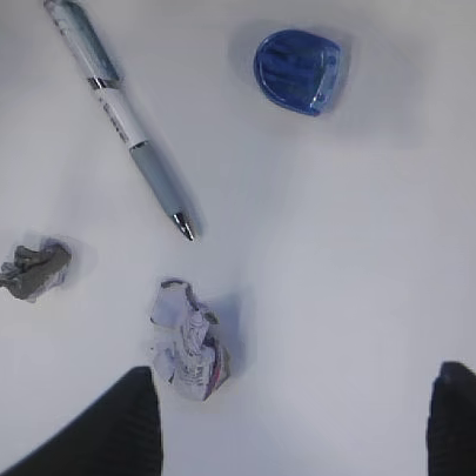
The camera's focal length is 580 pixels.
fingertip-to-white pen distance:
0.248 m
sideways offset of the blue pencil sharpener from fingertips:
right 0.007 m
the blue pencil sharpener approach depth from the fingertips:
0.199 m
